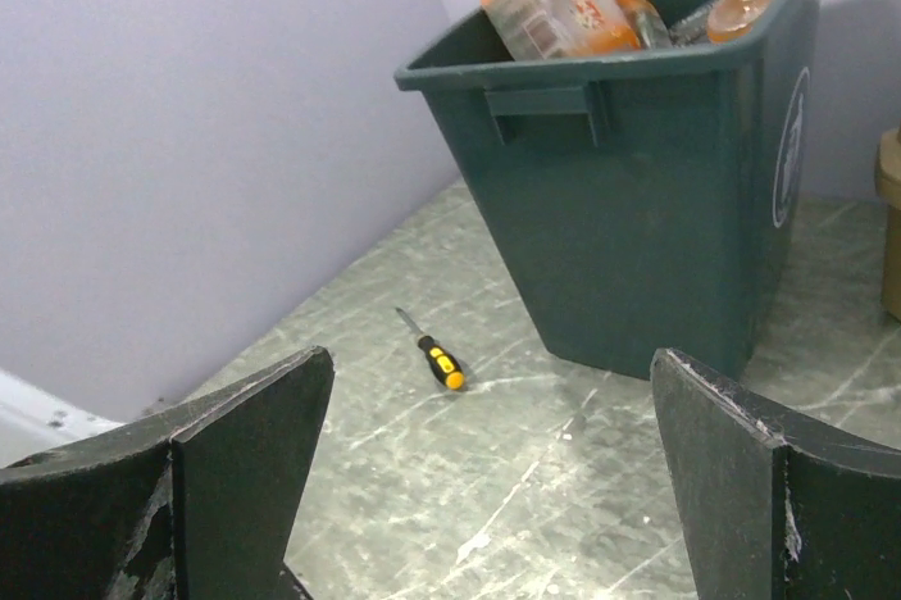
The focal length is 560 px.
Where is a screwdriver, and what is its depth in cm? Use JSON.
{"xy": [447, 372], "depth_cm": 61.9}
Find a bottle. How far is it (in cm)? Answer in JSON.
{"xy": [553, 19], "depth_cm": 44.9}
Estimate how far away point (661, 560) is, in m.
0.436
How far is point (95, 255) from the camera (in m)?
0.674
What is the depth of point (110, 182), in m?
0.666
